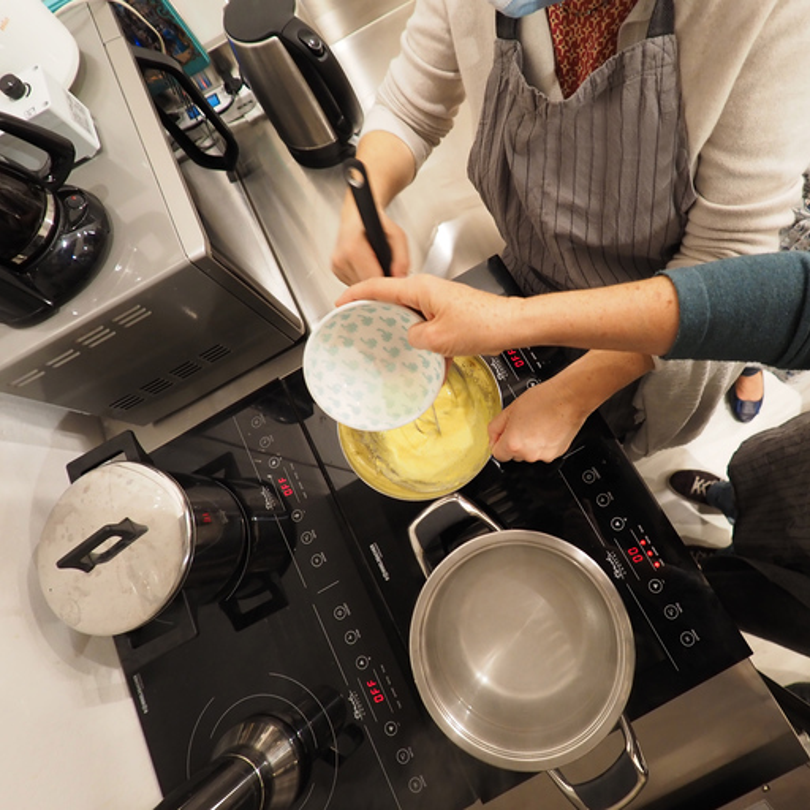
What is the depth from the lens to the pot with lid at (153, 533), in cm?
62.5
